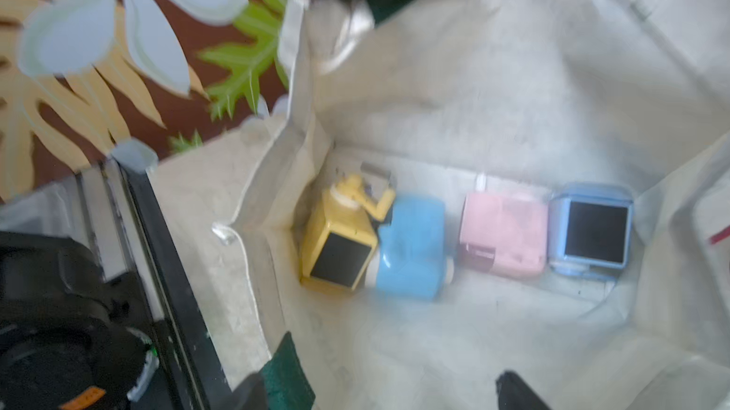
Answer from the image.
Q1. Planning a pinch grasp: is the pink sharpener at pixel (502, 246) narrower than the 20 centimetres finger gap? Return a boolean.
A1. true

